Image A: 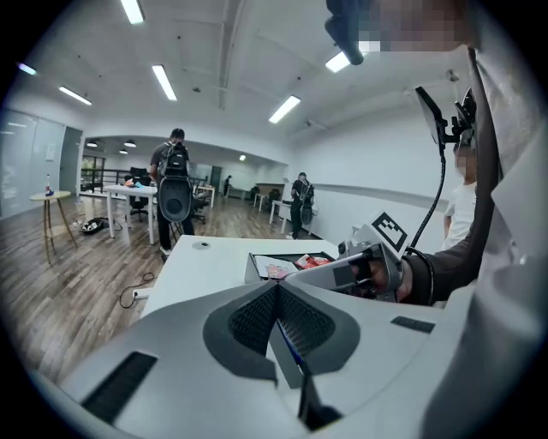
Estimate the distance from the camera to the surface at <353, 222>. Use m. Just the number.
2.39
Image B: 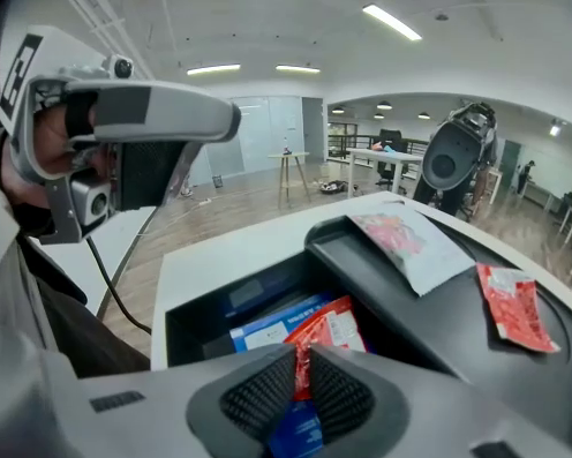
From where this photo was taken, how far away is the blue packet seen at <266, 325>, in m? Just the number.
0.13
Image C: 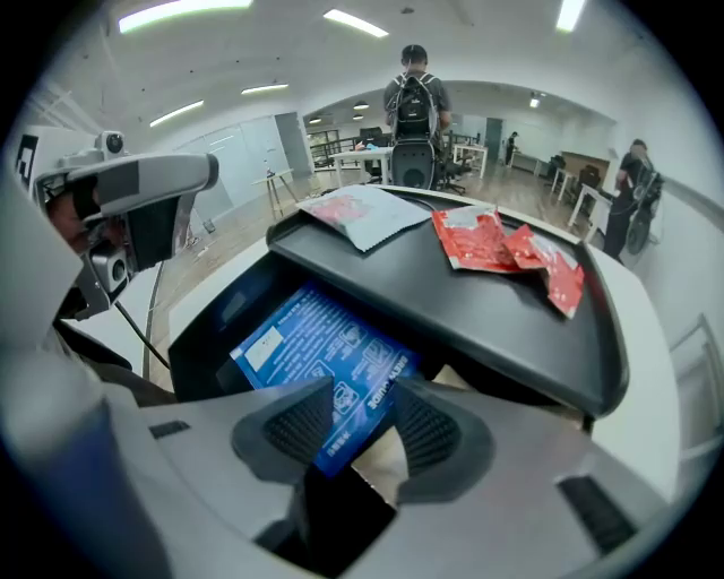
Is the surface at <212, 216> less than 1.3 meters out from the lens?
nope
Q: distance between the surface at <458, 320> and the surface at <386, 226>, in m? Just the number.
0.08
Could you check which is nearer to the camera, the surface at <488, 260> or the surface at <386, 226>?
surface at <488, 260>
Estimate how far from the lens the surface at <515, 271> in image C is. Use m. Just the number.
0.08
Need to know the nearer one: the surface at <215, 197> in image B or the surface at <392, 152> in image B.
surface at <392, 152> in image B
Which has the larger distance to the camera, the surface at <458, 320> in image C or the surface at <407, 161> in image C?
surface at <407, 161> in image C
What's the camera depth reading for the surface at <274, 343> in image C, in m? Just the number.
0.13
